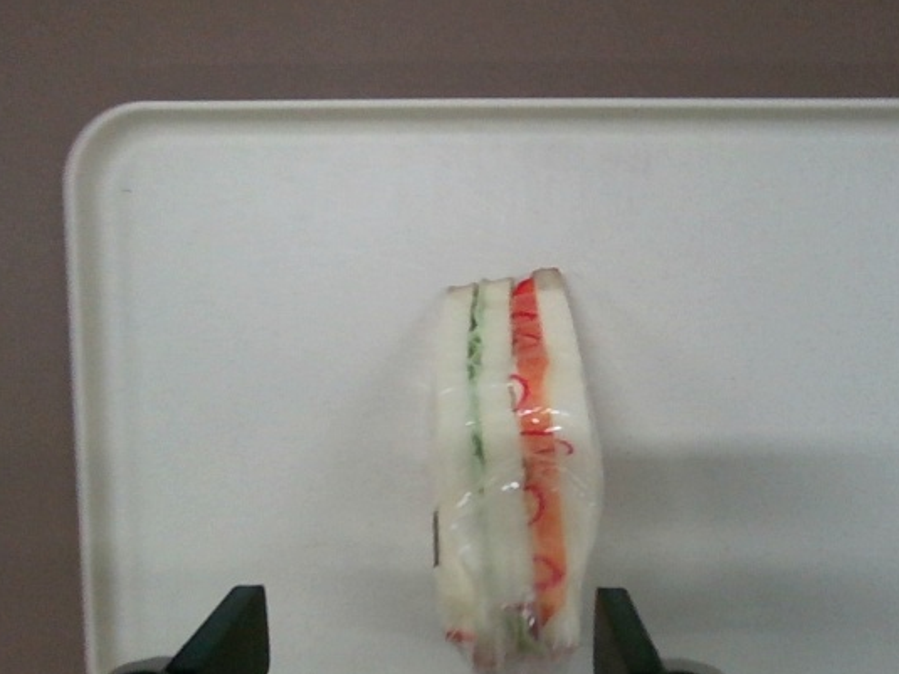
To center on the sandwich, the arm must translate right.
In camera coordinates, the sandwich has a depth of 186 mm.
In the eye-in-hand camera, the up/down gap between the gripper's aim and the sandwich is 17 mm up.
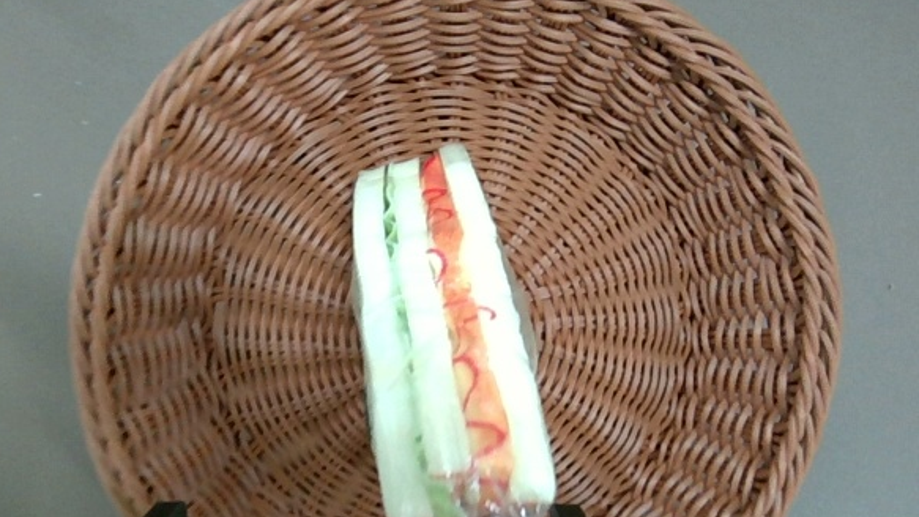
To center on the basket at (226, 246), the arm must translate left.
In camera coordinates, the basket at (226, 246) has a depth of 270 mm.
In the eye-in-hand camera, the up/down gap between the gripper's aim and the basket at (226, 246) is 65 mm up.
